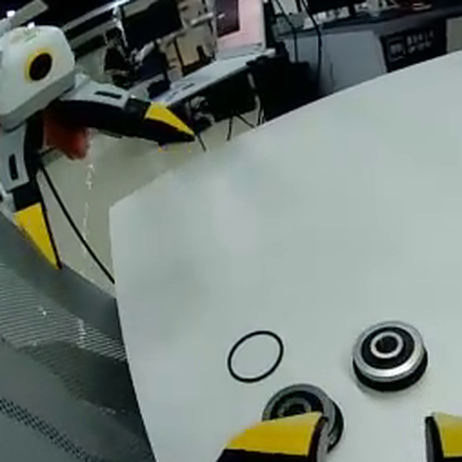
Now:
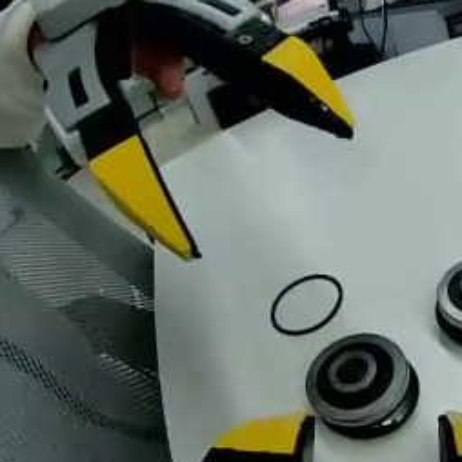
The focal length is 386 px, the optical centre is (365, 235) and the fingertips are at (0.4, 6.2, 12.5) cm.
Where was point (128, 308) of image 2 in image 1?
[100, 358]
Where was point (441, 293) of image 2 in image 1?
[356, 352]
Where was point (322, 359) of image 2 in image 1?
[272, 404]
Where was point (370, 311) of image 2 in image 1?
[306, 362]
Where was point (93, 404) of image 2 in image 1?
[81, 445]
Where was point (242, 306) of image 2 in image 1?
[204, 355]
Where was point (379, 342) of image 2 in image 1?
[312, 391]
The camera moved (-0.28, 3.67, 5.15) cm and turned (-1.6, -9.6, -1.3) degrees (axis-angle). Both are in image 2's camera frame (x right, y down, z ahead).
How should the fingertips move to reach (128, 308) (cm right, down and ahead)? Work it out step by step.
Match in image 1: (100, 358)
Lens distortion: too large to triangulate
Depth ~ 26.3 cm
Right of the camera ~ -19.0 cm
Down from the camera ~ 5.8 cm
From the fingertips = (right, down, depth) - fingertips = (-19.0, 5.8, 26.3) - (0.4, 6.2, 12.5) = (-19.4, -0.4, 13.8) cm
Between the fingers? no
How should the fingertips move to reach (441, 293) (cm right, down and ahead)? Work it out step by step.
Match in image 1: (356, 352)
Lens distortion: too large to triangulate
Depth ~ 16.4 cm
Right of the camera = (x - centre x) * depth / focal length = (441 - 365) * 16.4 / 386 = 3.2 cm
Down from the camera = (y - centre y) * depth / focal length = (293 - 235) * 16.4 / 386 = 2.5 cm
From the fingertips = (right, down, depth) - fingertips = (3.2, 2.5, 16.4) - (0.4, 6.2, 12.5) = (2.8, -3.7, 3.9) cm
Between the fingers? no
